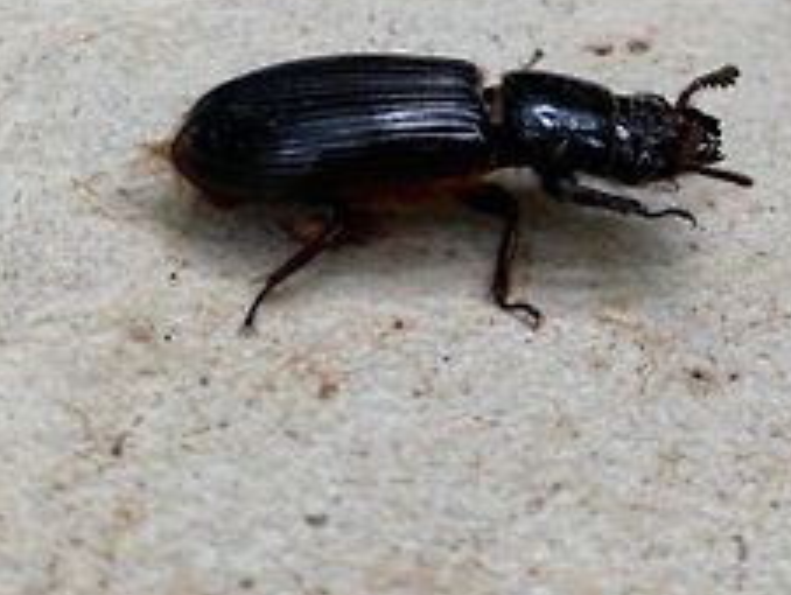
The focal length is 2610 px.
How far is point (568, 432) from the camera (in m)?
0.155
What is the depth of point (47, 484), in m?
0.147
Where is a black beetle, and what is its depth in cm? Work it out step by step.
Location: (439, 145)
Endpoints: (173, 145), (719, 145)
Size in the image = 719 - 173 = 546 px
True size: about 3.4 cm
Distance = focal length * true size / size in the image = 2610 * 3.4 / 546 = 16.3 cm
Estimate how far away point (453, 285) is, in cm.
16.4
